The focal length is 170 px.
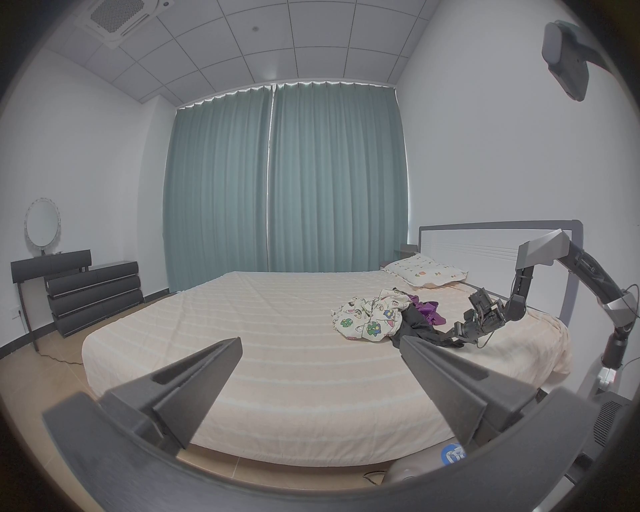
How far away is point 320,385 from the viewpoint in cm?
36.0

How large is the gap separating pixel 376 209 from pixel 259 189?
1406 millimetres

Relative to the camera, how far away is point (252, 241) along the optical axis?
6.543 ft

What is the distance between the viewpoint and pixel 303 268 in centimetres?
203.0

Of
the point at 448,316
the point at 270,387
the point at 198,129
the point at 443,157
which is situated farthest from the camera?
the point at 198,129

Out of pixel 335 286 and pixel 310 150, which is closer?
pixel 335 286

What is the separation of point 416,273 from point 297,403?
3.755ft

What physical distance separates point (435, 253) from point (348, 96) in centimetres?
220.3

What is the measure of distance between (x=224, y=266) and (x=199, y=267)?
15.70 inches

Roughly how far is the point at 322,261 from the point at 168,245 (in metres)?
2.21

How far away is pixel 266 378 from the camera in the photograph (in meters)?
0.38

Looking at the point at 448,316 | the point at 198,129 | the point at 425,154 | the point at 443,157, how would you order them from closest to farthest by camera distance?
1. the point at 448,316
2. the point at 443,157
3. the point at 425,154
4. the point at 198,129

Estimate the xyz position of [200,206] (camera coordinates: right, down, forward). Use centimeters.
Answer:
(-155.4, -64.4, 194.4)

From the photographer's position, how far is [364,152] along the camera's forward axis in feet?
6.10

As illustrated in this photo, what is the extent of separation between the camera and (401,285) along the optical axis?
1151 mm

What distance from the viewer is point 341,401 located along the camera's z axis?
31.1cm

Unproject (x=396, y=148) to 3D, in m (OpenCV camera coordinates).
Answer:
(0.971, -1.342, 1.850)

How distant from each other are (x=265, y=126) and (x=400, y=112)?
1.79m

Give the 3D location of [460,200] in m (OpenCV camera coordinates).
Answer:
(1.084, -0.426, 1.062)

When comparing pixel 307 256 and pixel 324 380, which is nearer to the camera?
pixel 324 380

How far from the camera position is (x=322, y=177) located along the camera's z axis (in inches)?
74.76

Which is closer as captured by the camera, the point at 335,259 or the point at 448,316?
the point at 448,316

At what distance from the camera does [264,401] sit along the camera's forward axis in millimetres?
305
